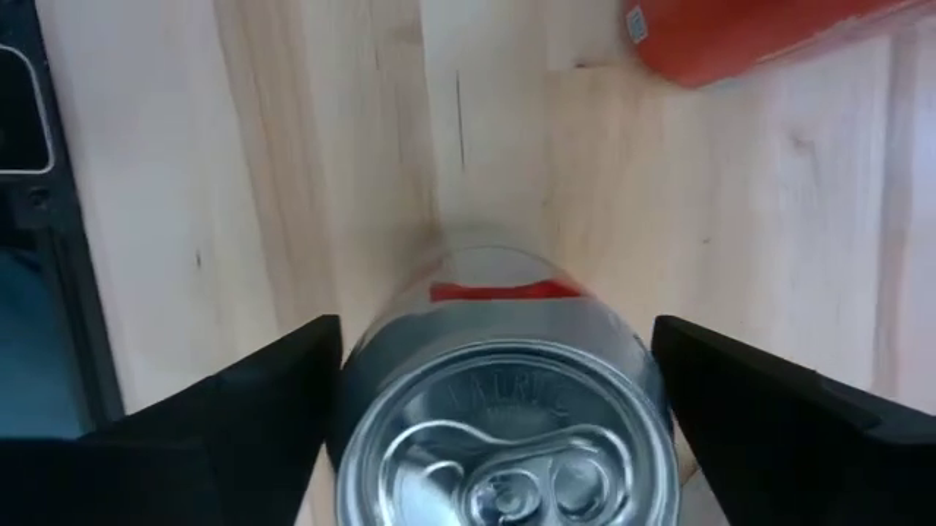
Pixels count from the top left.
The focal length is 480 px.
Report fingertip-to-silver can located at <505, 430> range. Use cm.
Answer:
Looks like 3.7 centimeters.
